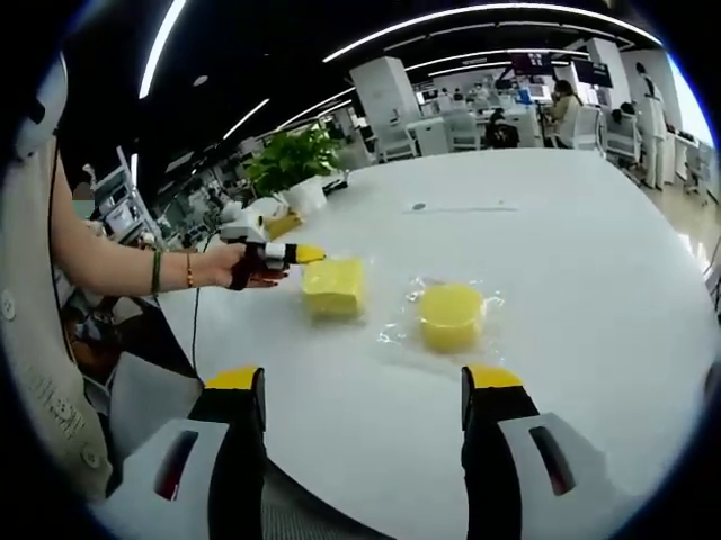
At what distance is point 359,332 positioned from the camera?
0.327 m

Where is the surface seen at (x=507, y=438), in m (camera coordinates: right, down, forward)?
(0.044, 0.053, 0.048)

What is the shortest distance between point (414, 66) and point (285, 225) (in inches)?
257.70

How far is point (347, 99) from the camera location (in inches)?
189.05

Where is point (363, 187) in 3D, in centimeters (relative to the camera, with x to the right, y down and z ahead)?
(0.4, -31.7, 92.0)

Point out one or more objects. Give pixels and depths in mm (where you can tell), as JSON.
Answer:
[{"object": "white table", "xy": [586, 225]}, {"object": "square yellow silicone block", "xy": [335, 287], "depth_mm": 344}, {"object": "potted plant", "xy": [292, 158], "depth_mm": 736}, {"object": "round yellow block", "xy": [451, 314], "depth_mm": 247}]

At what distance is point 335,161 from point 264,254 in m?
0.596

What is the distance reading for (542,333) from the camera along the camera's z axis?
210mm

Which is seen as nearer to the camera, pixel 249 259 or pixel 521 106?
pixel 249 259

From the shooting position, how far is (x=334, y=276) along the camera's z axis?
359mm

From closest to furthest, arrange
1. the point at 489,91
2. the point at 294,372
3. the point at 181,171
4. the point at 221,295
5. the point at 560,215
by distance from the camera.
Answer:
the point at 294,372, the point at 560,215, the point at 221,295, the point at 489,91, the point at 181,171

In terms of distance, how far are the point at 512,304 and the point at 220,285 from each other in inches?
17.37

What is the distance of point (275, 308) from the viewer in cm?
44.9

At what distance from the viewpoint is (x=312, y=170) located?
77.1 cm

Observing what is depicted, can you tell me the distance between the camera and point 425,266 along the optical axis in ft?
1.295

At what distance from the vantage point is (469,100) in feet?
13.849

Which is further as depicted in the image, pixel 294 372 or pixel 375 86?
pixel 375 86

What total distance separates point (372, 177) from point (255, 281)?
0.792 metres
